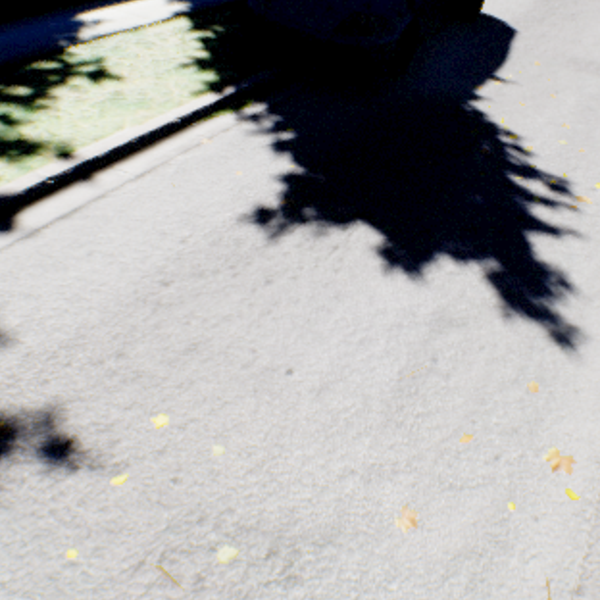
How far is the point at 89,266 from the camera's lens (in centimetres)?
451

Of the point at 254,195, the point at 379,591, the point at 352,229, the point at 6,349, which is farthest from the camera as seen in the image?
the point at 254,195

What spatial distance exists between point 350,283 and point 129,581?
6.99 feet

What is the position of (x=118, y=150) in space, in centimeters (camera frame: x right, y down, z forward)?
(-154, -133, 552)

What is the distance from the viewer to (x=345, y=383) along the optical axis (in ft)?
12.3

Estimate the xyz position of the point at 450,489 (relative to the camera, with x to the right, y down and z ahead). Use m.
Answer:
(0.78, 0.93, 3.27)

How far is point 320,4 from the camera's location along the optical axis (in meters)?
6.43

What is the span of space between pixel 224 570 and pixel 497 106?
5616 millimetres

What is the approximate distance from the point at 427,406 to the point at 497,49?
6.61 m

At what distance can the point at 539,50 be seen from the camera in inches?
325

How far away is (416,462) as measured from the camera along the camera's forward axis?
338 centimetres

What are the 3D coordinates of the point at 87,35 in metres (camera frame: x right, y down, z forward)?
(-2.51, -3.18, 7.40)

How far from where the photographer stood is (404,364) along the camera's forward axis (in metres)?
3.86

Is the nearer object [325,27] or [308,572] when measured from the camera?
[308,572]

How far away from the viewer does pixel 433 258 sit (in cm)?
460

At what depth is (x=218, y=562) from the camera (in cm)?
306

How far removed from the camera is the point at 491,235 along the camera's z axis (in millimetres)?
4832

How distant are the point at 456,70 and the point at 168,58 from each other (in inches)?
141

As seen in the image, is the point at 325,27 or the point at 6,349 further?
the point at 325,27

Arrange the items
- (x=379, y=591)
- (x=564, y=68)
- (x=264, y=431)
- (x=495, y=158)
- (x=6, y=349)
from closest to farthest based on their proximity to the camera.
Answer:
(x=379, y=591), (x=264, y=431), (x=6, y=349), (x=495, y=158), (x=564, y=68)

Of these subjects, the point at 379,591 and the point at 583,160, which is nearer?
the point at 379,591

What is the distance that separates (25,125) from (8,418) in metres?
3.09

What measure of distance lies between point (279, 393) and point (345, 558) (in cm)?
97
